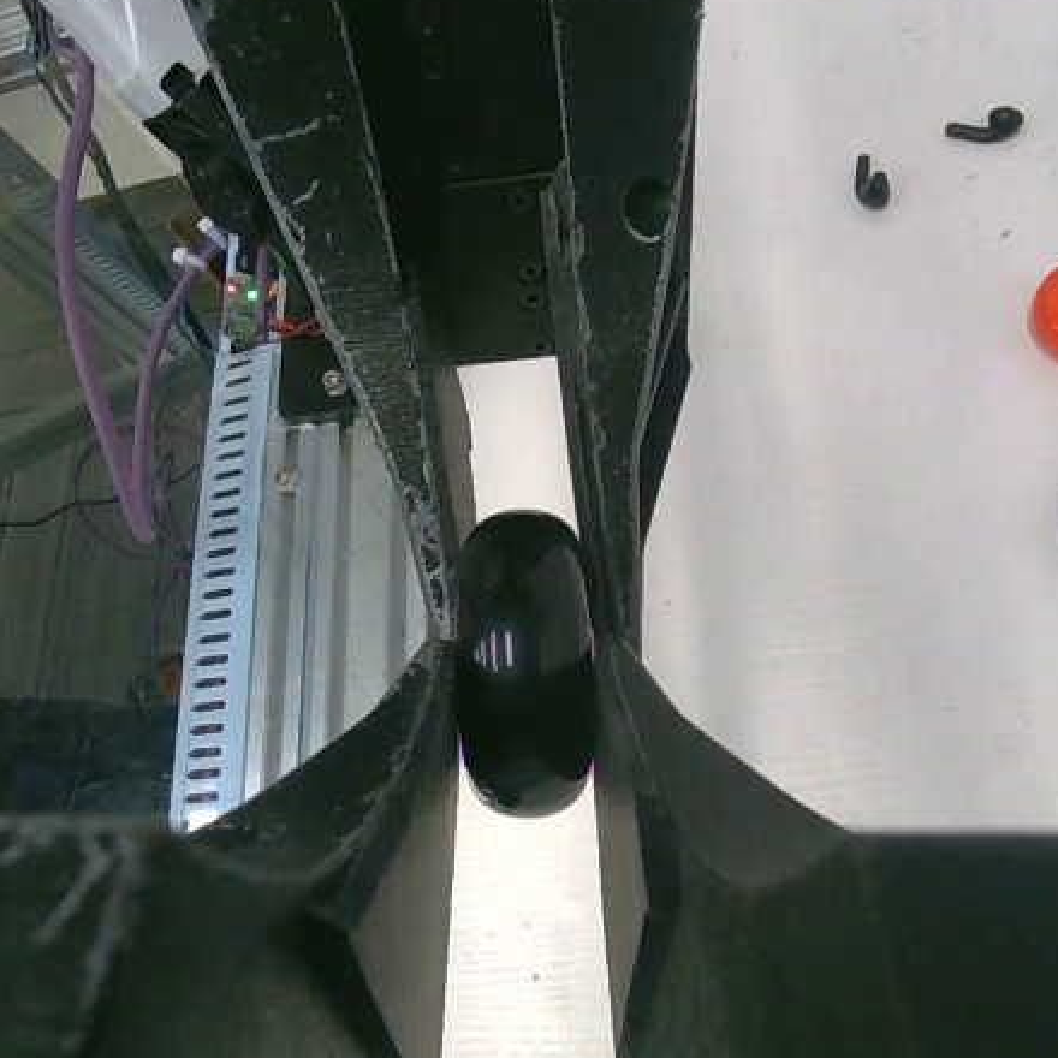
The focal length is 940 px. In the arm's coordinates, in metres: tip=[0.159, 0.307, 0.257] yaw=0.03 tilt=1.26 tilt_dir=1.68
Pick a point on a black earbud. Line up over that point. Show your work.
Black earbud: at (1003, 121)
Spot straight below the gripper: (530, 658)
Error right in the picture ~ 0.160 m
Error up in the picture ~ 0.295 m
Picture right, in the arm's axes = (cos(yaw), sin(yaw)) = (cos(0.03), sin(0.03)) = (1.000, 0.030)
Picture up, in the arm's axes = (-sin(yaw), cos(yaw)) = (-0.030, 1.000)
Move = error right * picture right + error up * picture up = 0.160 * (1.000, 0.030) + 0.295 * (-0.030, 1.000) = (0.151, 0.300) m
Goal = tip + move = (0.159, 0.307) + (0.151, 0.300) = (0.310, 0.607) m
Distance to move = sqrt(0.151**2 + 0.300**2) = 0.336 m
Already lined up (within 0.02 m)? 0.336 >= 0.02, so no
